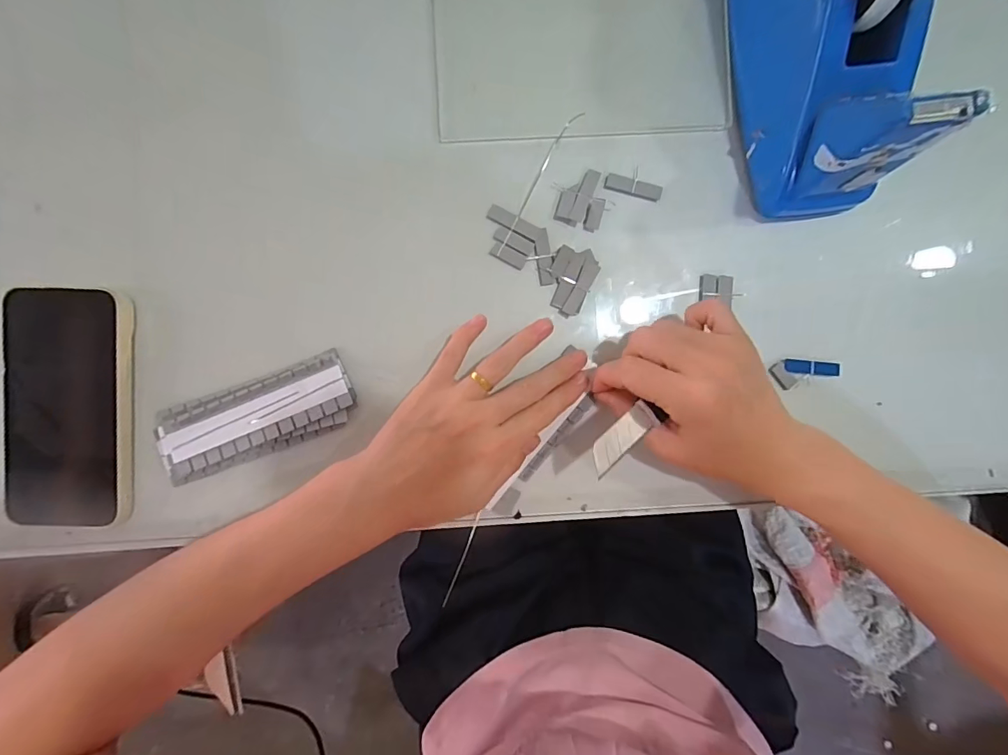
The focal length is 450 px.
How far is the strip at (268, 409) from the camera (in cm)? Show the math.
Endpoints: (159, 454), (352, 384)
Physical size ≈ 13.9 cm
Size in the image = sqrt((352 - 159)^2 + (454 - 384)^2) = 205 px
Depth = focal length * physical size / size in the image = 450 * 13.9 / 205 = 30.5 cm
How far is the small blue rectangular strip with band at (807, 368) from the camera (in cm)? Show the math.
Endpoints: (783, 365), (840, 370)
Physical size ≈ 4.0 cm
Size in the image = sqrt((840 - 783)^2 + (370 - 365)^2) = 57 px
Depth = focal length * physical size / size in the image = 450 * 4.0 / 57 = 31.6 cm
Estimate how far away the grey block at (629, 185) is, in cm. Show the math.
Endpoints: (604, 179), (661, 195)
Physical size ≈ 4.1 cm
Size in the image = sqrt((661 - 604)^2 + (195 - 179)^2) = 59 px
Depth = focal length * physical size / size in the image = 450 * 4.1 / 59 = 31.3 cm
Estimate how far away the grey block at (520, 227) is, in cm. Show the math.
Endpoints: (487, 212), (536, 238)
Physical size ≈ 3.9 cm
Size in the image = sqrt((536 - 487)^2 + (238 - 212)^2) = 55 px
Depth = focal length * physical size / size in the image = 450 * 3.9 / 55 = 31.9 cm
